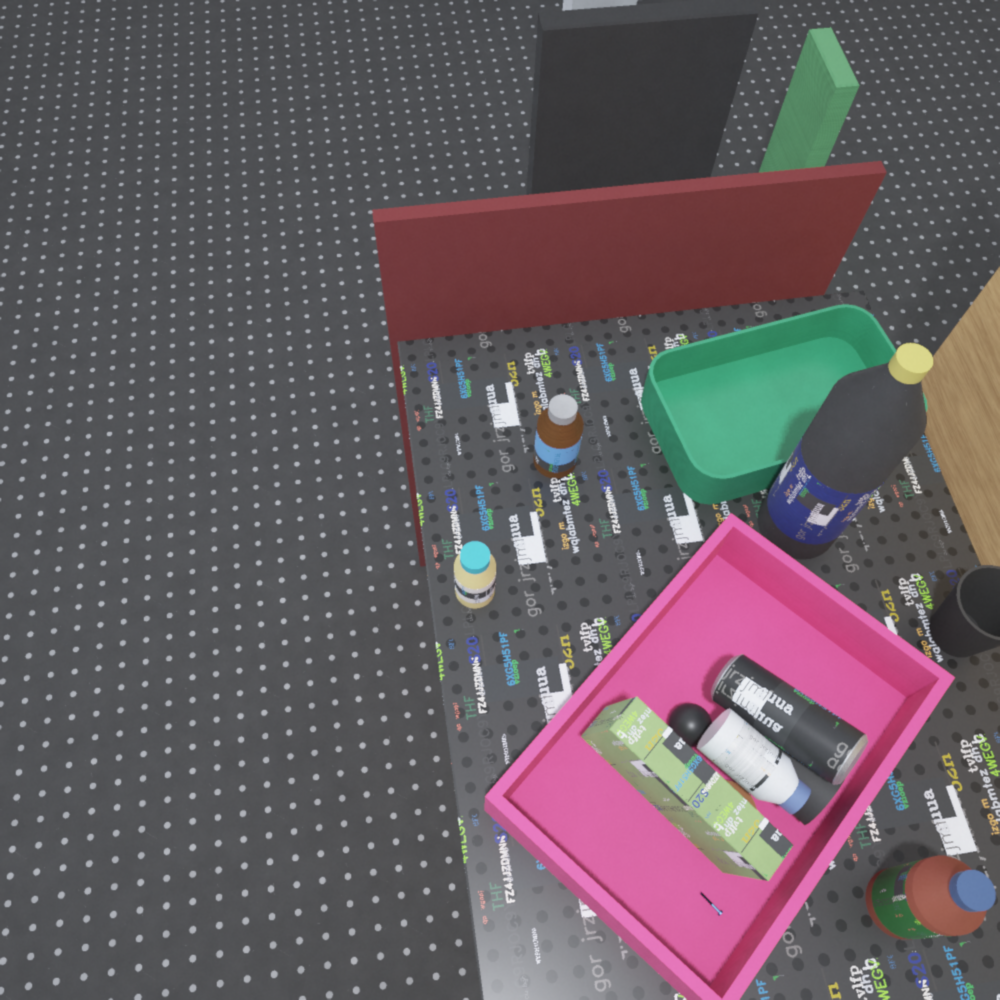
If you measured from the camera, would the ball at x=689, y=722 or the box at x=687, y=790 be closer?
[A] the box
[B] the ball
A
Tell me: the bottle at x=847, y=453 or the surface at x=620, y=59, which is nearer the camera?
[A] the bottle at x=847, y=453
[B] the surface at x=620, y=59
A
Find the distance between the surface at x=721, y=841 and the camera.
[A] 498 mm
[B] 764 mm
B
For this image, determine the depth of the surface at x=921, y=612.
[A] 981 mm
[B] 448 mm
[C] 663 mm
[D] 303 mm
A
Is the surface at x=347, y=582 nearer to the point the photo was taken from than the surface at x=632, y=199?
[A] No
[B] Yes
A
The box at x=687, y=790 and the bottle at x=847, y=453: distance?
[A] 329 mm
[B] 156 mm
A
